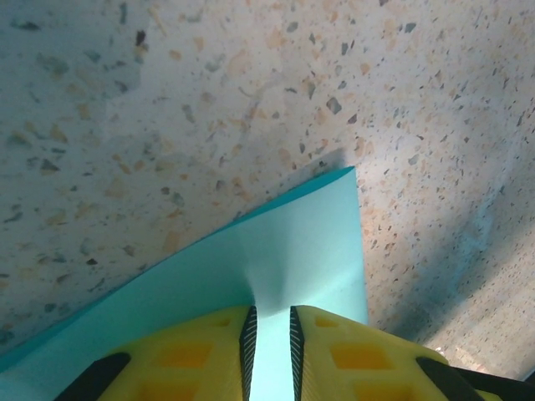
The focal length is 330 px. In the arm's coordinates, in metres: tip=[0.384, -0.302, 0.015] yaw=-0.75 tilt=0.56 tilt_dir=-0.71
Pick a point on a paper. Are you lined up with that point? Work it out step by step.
Paper: at (292, 252)
Where the gripper would land: (265, 312)
Gap right in the image ≈ 0.009 m
Gap up in the image ≈ 0.018 m
Image right, in the arm's axes = (cos(yaw), sin(yaw)) = (cos(-0.75), sin(-0.75)) = (0.732, -0.682)
Image up, in the arm's axes = (-sin(yaw), cos(yaw)) = (0.682, 0.732)
Move = gap right × image right + gap up × image up = 0.009 × (0.732, -0.682) + 0.018 × (0.682, 0.732) = (0.019, 0.007) m
Goal = tip + move = (0.384, -0.302) + (0.019, 0.007) = (0.403, -0.295) m
Distance to move = √(0.019² + 0.007²) = 0.02025 m
Lined up (within 0.02 m)? 0.02025 ≥ 0.02, so no
